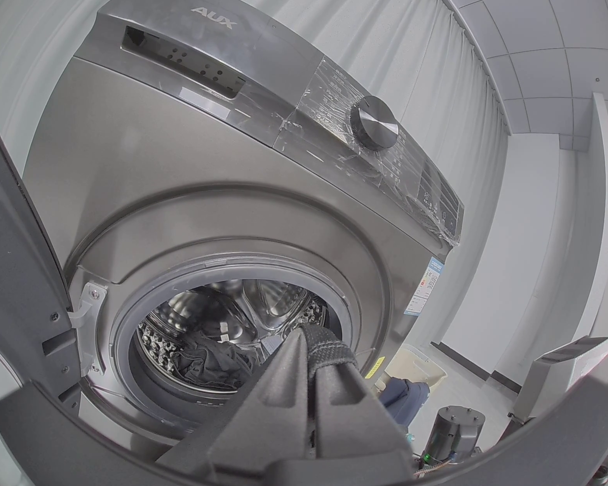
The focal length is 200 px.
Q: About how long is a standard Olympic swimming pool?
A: 50 metres
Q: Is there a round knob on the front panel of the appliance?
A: Yes, there is a round dark knob on the panel.
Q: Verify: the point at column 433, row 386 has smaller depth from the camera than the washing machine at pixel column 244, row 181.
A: No.
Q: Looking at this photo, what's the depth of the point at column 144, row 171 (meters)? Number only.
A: 0.126
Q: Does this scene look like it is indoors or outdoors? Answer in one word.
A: Indoors
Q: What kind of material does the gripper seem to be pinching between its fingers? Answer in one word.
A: Fabric
